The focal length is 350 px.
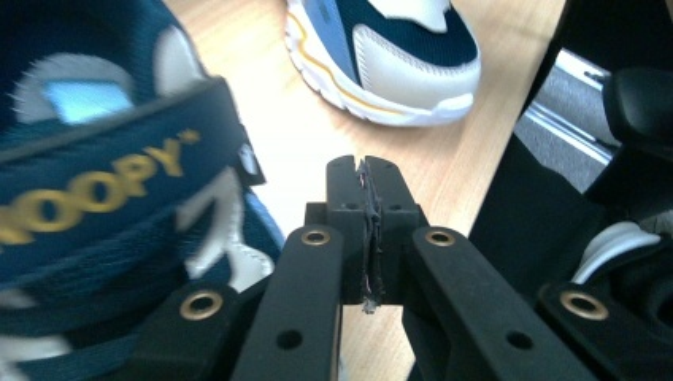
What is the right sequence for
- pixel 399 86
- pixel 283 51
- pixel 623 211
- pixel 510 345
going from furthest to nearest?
pixel 623 211 → pixel 283 51 → pixel 399 86 → pixel 510 345

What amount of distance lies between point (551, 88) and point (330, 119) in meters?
1.65

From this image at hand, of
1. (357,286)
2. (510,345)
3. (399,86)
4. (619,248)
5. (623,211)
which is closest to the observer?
(510,345)

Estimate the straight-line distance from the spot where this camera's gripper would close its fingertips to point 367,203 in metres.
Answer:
0.02

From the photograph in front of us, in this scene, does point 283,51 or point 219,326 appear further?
point 283,51

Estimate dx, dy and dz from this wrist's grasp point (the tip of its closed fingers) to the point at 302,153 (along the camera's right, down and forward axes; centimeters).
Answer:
(-2.2, -1.5, 7.4)

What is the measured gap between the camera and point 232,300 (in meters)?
0.06

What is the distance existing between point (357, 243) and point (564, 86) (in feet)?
5.95

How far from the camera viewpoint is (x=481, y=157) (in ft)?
0.68

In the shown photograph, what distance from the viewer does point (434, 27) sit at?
0.17 meters

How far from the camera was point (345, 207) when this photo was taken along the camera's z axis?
86mm

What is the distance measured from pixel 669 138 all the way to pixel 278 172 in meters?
0.31

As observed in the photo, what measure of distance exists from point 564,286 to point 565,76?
187.4 centimetres

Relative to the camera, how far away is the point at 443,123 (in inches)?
7.24

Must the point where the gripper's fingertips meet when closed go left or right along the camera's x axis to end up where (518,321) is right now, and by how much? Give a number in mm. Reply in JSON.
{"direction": "right", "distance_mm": 23}

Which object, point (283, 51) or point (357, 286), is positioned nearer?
point (357, 286)

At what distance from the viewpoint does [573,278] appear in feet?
0.85

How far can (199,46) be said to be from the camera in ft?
0.66

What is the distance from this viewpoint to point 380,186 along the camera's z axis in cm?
9.6

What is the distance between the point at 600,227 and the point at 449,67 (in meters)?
0.24

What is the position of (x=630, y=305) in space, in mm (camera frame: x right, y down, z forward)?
(208, 81, 241)

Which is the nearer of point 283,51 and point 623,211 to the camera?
point 283,51

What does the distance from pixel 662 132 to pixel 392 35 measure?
0.837 ft

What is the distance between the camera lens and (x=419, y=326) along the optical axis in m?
0.07

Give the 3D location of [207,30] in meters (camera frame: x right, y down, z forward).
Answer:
(-0.079, -0.097, 0.208)

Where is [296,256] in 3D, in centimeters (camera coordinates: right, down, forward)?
(-0.8, 1.3, 7.0)

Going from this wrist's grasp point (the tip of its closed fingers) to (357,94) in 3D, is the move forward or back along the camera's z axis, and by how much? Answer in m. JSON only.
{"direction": "forward", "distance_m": 0.074}
